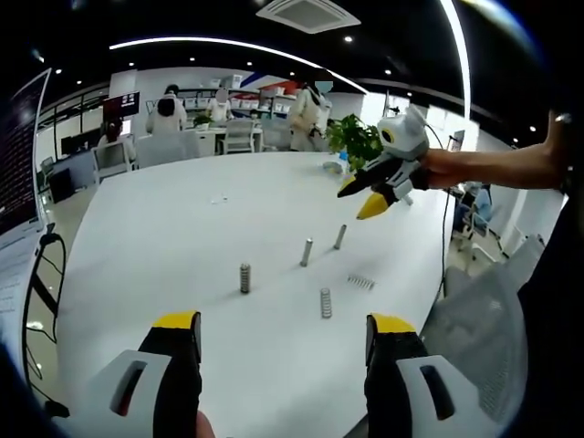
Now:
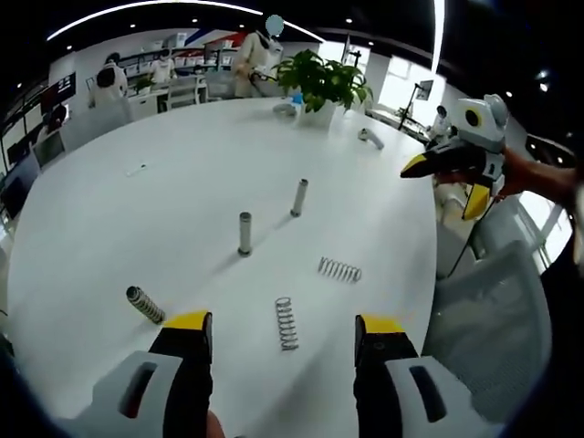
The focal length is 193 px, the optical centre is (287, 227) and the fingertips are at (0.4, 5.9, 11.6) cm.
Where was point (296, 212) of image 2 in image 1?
[337, 246]
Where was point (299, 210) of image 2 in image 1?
[339, 245]
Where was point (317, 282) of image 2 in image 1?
[346, 286]
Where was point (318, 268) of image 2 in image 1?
[347, 279]
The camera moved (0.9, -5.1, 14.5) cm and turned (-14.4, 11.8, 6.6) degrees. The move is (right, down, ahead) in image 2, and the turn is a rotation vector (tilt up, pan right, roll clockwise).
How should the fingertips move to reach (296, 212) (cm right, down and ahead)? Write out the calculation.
In image 1: (337, 246)
Lens distortion: small
Without the rotation = (337, 246) rotated by (14.4, -11.8, -6.6) degrees = (295, 194)
Parallax in y = 194 - 212 = -18 px
Pixels from centre = 194 - 227 = -33 px
Depth = (focal length * move down - pixels from centre * move ahead) / parallax = (193 * (-5.1) - (-33) * 14.5) / (-18) = (-984.3 - (-478.5)) / (-18) = -505.8 / (-18) = 28.1 cm
Right of the camera = (x - centre x) * depth / focal length = (296 - 287) * 28.1 / 193 = 1.3 cm
Down from the camera = (y - centre y) * depth / focal length = (212 - 227) * 28.1 / 193 = -2.2 cm
Offset = (right, down, depth) - fingertips = (1.3, -2.2, 28.1) - (0.4, 5.9, 11.6) = (0.9, -8.1, 16.5) cm
Is that point where the fingertips would close? no
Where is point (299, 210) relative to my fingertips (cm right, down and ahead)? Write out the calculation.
In image 1: (339, 245)
Lens distortion: small
Without the rotation = (339, 245) rotated by (14.4, -11.8, -6.6) degrees = (297, 193)
Parallax in y = 193 - 210 = -17 px
Pixels from centre = 193 - 227 = -34 px
Depth = (focal length * move down - pixels from centre * move ahead) / parallax = (193 * (-5.1) - (-34) * 14.5) / (-17) = (-984.3 - (-493)) / (-17) = -491.3 / (-17) = 28.9 cm
Right of the camera = (x - centre x) * depth / focal length = (299 - 287) * 28.9 / 193 = 1.8 cm
Down from the camera = (y - centre y) * depth / focal length = (210 - 227) * 28.9 / 193 = -2.5 cm
Offset = (right, down, depth) - fingertips = (1.8, -2.5, 28.9) - (0.4, 5.9, 11.6) = (1.4, -8.4, 17.3) cm
Is that point where the fingertips would close? no
